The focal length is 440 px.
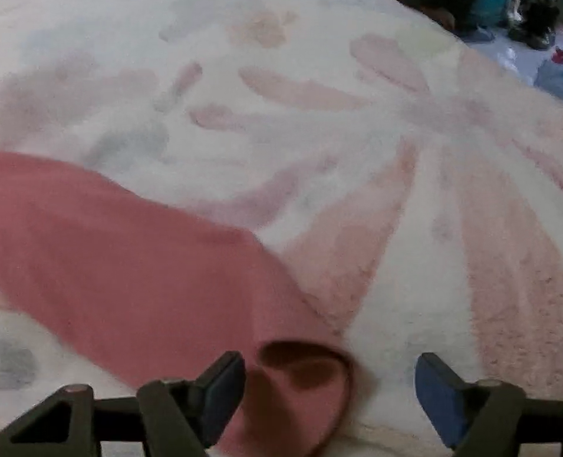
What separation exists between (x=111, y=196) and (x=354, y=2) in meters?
0.314

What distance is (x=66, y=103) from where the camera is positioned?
37.8 centimetres

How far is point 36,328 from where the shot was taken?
199 mm

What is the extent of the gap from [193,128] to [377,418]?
25.6 cm

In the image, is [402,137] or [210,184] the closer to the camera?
[402,137]

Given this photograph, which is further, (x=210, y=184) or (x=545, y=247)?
(x=210, y=184)

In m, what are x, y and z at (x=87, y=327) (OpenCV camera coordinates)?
(-0.095, 0.046, 0.195)

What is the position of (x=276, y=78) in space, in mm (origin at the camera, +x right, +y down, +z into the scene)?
(-6, -124, 349)

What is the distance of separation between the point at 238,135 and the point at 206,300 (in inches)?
5.93

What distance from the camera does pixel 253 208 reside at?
0.238 meters

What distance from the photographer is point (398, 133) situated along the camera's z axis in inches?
9.35

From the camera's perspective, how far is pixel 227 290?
190mm

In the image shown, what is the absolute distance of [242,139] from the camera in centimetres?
30.1

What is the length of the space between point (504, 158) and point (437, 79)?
11.3 cm

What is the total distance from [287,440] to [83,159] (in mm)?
270

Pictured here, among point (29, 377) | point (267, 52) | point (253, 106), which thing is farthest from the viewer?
point (267, 52)

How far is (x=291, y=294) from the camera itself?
16.6 centimetres

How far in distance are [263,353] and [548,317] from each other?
0.107 m

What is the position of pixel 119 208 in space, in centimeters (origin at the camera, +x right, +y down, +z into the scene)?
(-9.4, -1.3, 24.3)

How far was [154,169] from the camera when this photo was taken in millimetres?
298

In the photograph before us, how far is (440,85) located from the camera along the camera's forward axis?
0.283 metres

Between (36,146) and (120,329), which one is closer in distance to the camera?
(120,329)

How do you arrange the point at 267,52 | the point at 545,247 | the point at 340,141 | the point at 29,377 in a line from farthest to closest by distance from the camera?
the point at 267,52 → the point at 340,141 → the point at 29,377 → the point at 545,247
